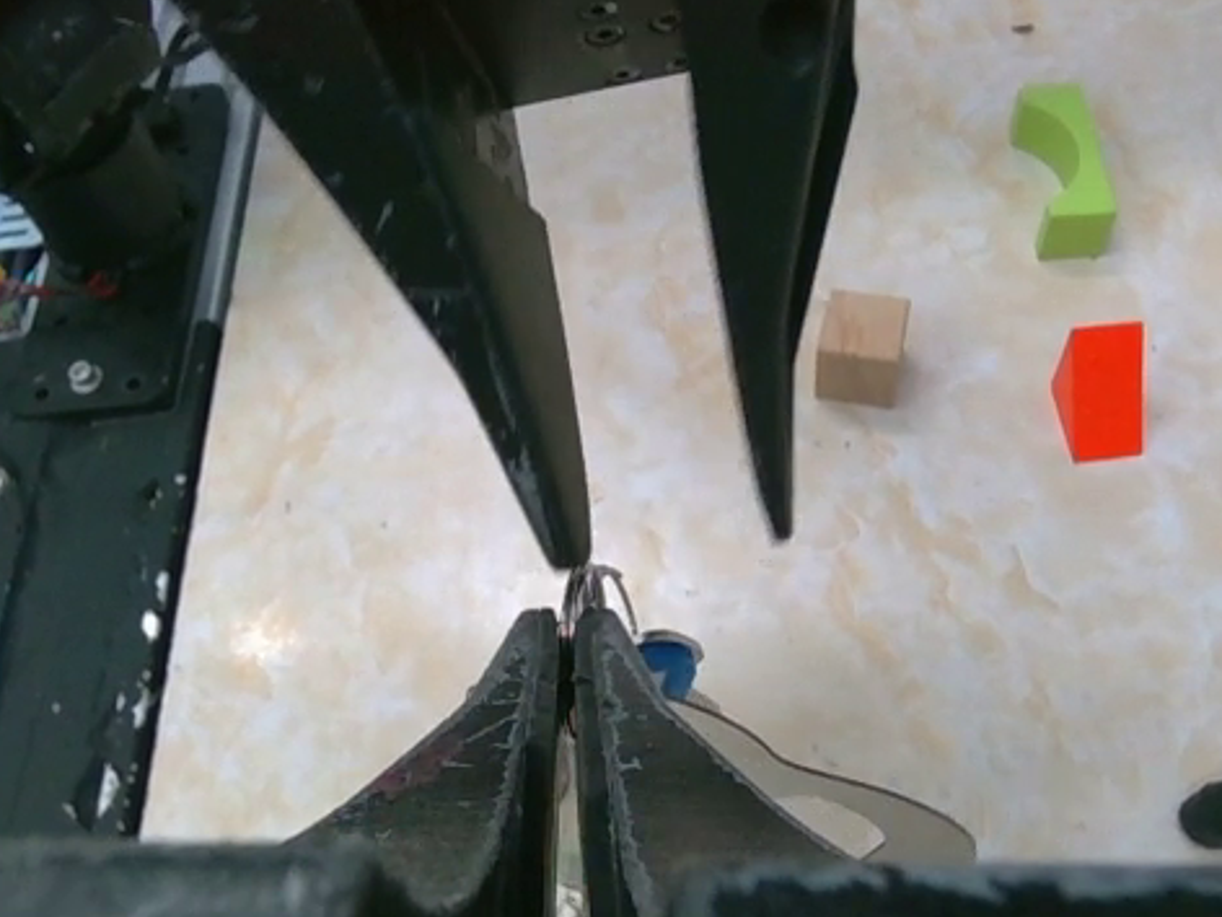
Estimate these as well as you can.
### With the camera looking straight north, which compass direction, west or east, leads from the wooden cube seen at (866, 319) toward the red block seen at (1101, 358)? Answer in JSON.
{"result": "east"}

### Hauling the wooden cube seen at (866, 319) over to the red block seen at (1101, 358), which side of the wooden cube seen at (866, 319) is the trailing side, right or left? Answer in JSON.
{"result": "left"}

